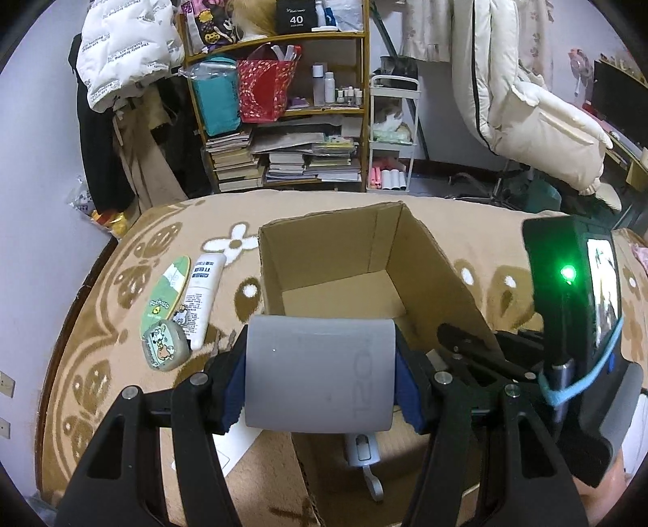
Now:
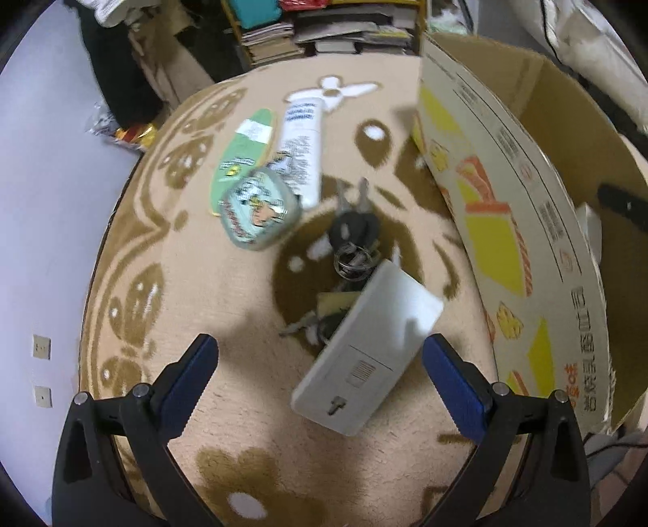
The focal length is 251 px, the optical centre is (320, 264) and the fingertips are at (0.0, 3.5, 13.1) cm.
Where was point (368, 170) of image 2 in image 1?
[237, 324]
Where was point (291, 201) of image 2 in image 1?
[180, 346]
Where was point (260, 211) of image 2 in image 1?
[161, 351]
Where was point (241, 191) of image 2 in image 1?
[153, 334]
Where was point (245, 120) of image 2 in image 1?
[171, 264]
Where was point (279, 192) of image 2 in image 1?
[172, 340]
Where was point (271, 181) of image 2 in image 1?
[169, 332]
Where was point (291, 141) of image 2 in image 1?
[190, 297]
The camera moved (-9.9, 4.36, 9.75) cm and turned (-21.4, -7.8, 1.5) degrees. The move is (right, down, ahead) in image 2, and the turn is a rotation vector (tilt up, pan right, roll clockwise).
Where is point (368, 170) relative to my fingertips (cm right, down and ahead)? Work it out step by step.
In image 1: (237, 324)
Lens distortion: too large to triangulate
Depth ~ 20.1 cm
Right of the camera ~ 4.1 cm
Down from the camera ~ -8.0 cm
Offset = (right, down, depth) - fingertips = (4.1, -8.0, 20.1) - (0.0, 3.5, 13.1) = (4.1, -11.5, 7.0) cm
Between the fingers? no
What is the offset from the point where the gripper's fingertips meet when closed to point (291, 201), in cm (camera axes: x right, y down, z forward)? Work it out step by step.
In image 1: (180, 346)
Lens distortion: too large to triangulate
Depth ~ 17.2 cm
Right of the camera ~ -2.1 cm
Down from the camera ~ -4.5 cm
Offset = (right, down, depth) - fingertips = (-2.1, -4.5, 17.2) - (0.0, 3.5, 13.1) = (-2.1, -8.0, 4.1) cm
Between the fingers? no
